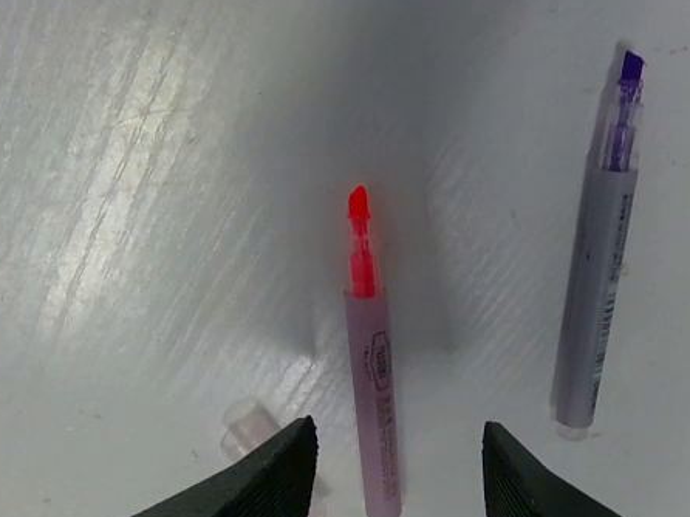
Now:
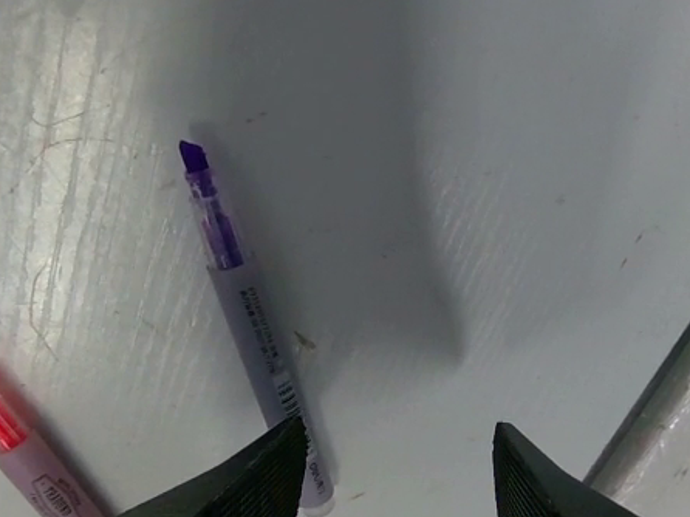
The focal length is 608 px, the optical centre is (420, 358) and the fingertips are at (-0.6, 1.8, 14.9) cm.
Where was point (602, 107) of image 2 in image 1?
out of view
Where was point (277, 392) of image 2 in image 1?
[606, 301]
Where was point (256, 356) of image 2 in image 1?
[607, 260]
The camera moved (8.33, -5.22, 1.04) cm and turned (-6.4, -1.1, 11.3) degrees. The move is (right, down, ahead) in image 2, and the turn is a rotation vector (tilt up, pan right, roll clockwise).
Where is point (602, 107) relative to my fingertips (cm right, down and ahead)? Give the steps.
Match in image 1: out of view, so can't triangulate
Depth: about 13.9 cm
Right of the camera = (x - centre x) * depth / focal length = (602 - 420) * 13.9 / 608 = 4.2 cm
Down from the camera = (y - centre y) * depth / focal length = (107 - 358) * 13.9 / 608 = -5.7 cm
From the fingertips = (right, down, depth) - fingertips = (4.2, -5.7, 13.9) - (-0.6, 1.8, 14.9) = (4.8, -7.5, -1.0) cm
Is that point where the fingertips would close? no
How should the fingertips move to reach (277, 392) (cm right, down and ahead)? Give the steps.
Match in image 1: (606, 301)
Lens distortion: small
Without the rotation = (606, 301) rotated by (6.4, 1.1, -11.3) degrees = (601, 194)
Parallax in x = 601 - 277 = 324 px
Pixels from centre = 601 - 420 = 181 px
Depth = (focal length * move right - pixels from centre * move ahead) / parallax = (608 * 8.33 - 181 * 1.04) / 324 = (5064.64 - 188.24) / 324 = 4876.4 / 324 = 15.1 cm
Right of the camera = (x - centre x) * depth / focal length = (277 - 420) * 15.1 / 608 = -3.6 cm
Down from the camera = (y - centre y) * depth / focal length = (392 - 358) * 15.1 / 608 = 0.8 cm
From the fingertips = (right, down, depth) - fingertips = (-3.6, 0.8, 15.1) - (-0.6, 1.8, 14.9) = (-3.0, -1.0, 0.2) cm
Is that point where the fingertips would close? maybe
